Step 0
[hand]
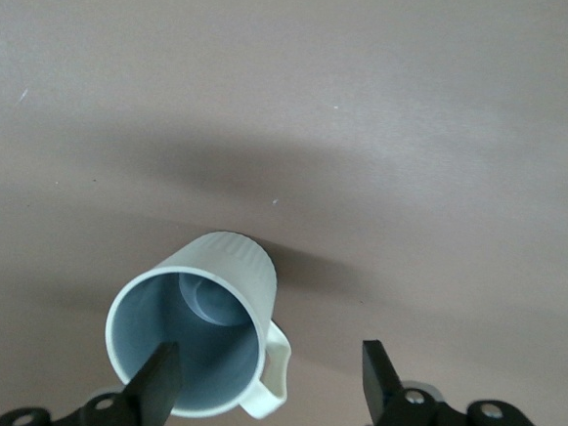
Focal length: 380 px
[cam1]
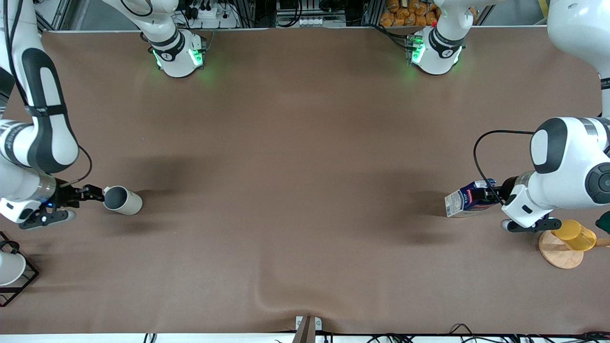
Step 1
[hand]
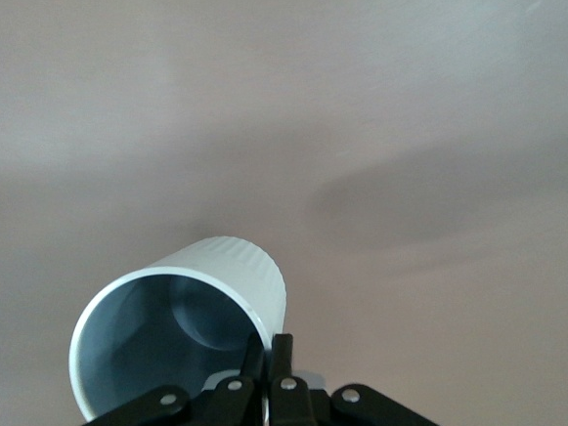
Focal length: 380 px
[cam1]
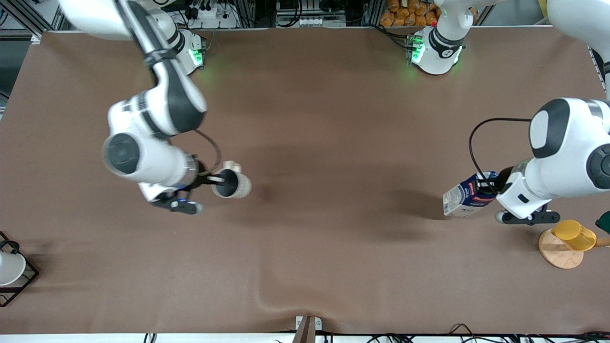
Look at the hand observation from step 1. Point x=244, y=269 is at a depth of 17.1 centimeters.
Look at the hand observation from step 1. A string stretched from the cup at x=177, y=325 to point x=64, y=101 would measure 25.6 centimeters.
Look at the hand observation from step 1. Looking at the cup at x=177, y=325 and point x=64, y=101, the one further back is point x=64, y=101.
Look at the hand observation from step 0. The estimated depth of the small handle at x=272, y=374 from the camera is 29.5 centimeters.
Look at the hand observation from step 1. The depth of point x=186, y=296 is 22.6 centimeters.
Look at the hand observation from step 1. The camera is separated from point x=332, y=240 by 36.3 centimeters.
